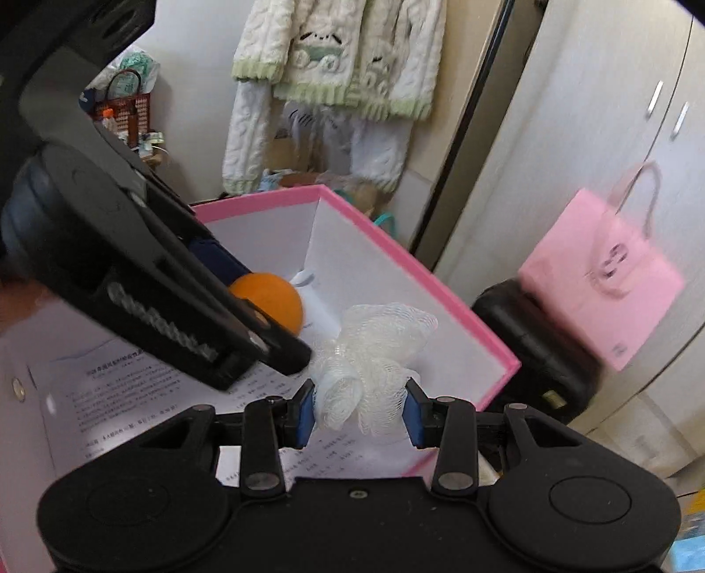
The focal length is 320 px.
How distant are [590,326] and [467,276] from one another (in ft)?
1.37

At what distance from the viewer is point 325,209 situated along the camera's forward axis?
0.26 m

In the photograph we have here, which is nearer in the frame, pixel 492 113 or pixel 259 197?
pixel 259 197

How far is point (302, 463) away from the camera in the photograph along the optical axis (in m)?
0.20

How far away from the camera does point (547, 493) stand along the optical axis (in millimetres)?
46

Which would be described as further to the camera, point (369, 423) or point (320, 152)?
point (320, 152)

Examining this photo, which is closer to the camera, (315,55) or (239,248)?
(239,248)

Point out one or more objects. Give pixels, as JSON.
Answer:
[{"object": "white mesh bath pouf", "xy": [370, 368]}]

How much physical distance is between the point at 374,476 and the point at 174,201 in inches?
8.39

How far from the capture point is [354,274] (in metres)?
0.26

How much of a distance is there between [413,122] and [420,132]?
4.2 cm

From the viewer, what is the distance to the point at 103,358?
0.21 meters

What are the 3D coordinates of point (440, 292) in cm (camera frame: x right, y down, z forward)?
(5.2, -1.2, 20.2)

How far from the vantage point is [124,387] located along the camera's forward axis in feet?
0.66

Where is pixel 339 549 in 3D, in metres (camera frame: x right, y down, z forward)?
(-0.003, 0.036, 0.041)

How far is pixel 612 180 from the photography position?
1.700 feet

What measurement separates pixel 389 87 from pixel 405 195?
404 mm

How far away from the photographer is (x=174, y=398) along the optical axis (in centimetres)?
21.0
